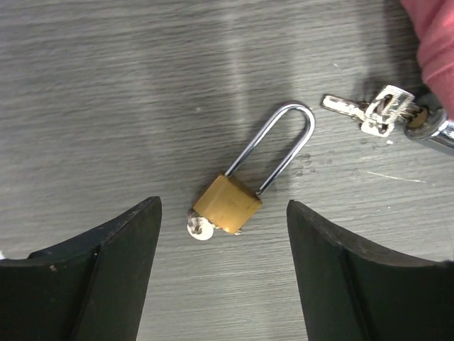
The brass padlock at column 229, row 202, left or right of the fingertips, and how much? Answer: 0.4 cm right
